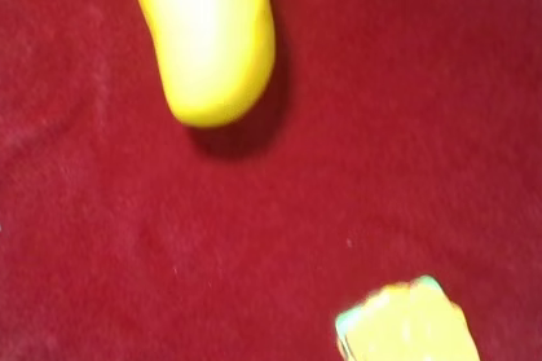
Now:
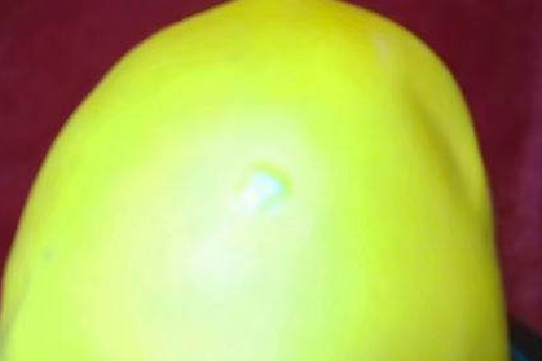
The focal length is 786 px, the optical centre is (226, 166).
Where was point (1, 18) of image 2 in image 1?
out of view
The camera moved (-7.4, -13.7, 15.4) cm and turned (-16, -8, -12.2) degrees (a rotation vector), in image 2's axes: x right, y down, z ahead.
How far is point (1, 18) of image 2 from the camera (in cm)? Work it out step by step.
Same point in image 1: out of view, so can't triangulate
Depth ≈ 23.4 cm
